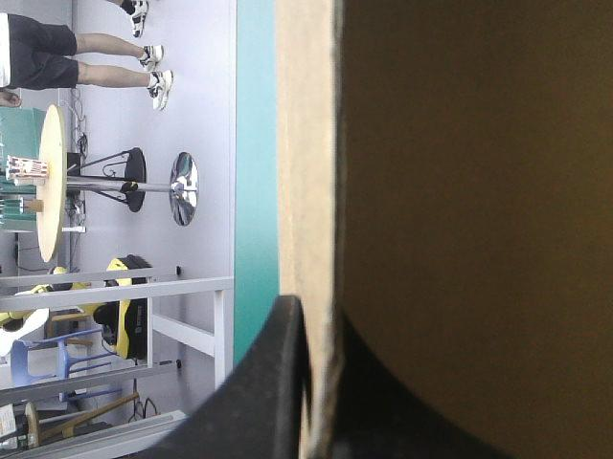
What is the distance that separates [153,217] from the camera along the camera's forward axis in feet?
12.43

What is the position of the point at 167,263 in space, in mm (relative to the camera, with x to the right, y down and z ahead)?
(-1007, 429, 3519)

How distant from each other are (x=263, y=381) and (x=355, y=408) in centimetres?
1.7

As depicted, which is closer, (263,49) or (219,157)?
(263,49)

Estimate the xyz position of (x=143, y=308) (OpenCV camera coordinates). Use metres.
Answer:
(-1.190, 0.768, 3.548)

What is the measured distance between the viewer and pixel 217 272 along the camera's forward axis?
9.235 feet

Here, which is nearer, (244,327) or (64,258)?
(244,327)

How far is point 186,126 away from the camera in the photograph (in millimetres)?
3282

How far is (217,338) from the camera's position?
8.166 feet

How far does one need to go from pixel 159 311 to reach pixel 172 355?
1.190 ft

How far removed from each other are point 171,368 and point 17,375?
4.629 ft

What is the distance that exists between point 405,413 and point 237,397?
0.084 ft

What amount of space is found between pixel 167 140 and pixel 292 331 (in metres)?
3.66

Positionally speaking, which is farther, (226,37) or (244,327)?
(226,37)

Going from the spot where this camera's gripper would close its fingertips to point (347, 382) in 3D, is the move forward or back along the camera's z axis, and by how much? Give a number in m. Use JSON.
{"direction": "back", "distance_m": 0.042}

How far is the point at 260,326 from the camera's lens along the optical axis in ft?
1.82

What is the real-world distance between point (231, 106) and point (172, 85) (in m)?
1.01

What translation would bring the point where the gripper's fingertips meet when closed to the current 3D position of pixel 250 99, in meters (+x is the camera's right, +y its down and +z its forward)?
(-0.066, -0.162, 0.460)

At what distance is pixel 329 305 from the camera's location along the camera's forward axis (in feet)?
0.26

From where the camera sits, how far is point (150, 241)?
383.8cm

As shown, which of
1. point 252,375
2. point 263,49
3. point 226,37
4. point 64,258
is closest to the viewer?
point 252,375

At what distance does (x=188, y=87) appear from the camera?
3274mm

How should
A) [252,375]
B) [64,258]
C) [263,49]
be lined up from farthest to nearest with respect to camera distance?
[64,258], [263,49], [252,375]

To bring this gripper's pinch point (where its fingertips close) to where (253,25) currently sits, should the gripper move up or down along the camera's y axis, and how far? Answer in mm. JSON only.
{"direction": "up", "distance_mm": 252}

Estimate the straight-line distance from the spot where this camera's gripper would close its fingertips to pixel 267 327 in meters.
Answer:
0.02

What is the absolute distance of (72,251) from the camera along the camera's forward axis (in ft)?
18.59

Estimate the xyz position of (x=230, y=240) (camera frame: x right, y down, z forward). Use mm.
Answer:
(-412, 198, 2681)
